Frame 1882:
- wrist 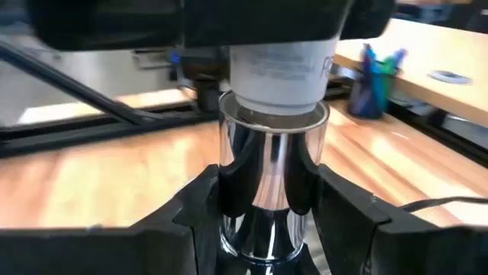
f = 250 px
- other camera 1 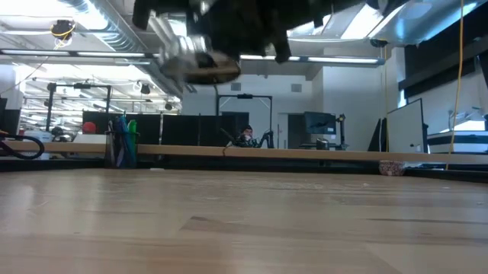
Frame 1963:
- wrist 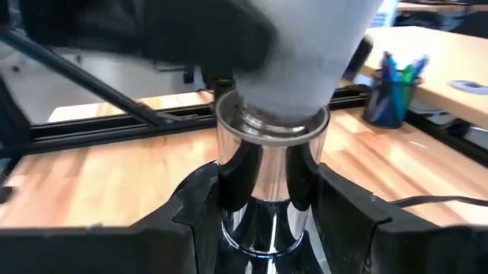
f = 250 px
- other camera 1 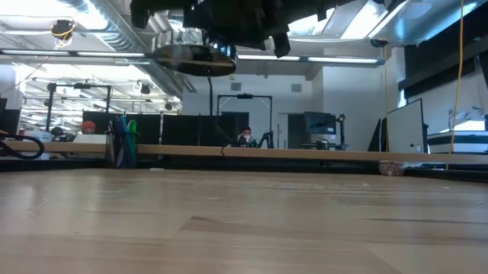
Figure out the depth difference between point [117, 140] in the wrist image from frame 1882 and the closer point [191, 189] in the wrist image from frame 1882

approximately 38.6 cm

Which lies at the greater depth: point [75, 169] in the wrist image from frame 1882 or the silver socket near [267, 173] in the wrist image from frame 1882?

point [75, 169] in the wrist image from frame 1882

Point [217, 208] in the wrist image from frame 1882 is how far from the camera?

approximately 8.5 cm

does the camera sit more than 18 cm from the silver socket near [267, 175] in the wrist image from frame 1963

no

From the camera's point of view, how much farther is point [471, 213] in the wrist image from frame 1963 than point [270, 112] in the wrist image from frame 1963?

approximately 25.3 cm

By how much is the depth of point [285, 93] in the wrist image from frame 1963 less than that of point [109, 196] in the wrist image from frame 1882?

28.3 cm

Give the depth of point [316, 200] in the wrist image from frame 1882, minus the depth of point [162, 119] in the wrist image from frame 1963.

-37.9 cm

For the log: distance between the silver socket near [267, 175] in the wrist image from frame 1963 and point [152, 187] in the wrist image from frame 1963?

approximately 32.0 cm

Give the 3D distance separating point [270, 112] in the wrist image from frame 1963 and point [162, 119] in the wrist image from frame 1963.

approximately 43.2 cm

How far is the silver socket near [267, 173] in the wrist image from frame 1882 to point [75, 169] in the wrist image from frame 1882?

approximately 42.6 cm

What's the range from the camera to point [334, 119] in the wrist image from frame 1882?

approximately 53.9 cm

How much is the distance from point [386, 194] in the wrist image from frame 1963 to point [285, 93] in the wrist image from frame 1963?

approximately 35.6 cm

